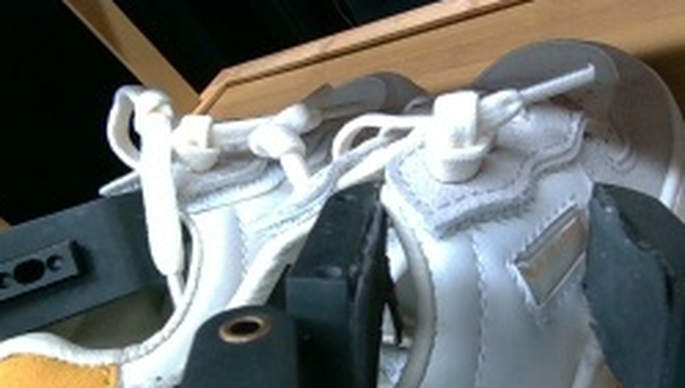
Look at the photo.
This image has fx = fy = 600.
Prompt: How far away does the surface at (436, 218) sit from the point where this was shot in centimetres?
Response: 9.2

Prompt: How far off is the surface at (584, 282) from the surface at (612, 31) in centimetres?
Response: 15.5

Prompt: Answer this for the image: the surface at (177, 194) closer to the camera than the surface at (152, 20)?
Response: yes

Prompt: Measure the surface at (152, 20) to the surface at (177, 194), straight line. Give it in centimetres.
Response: 142.9

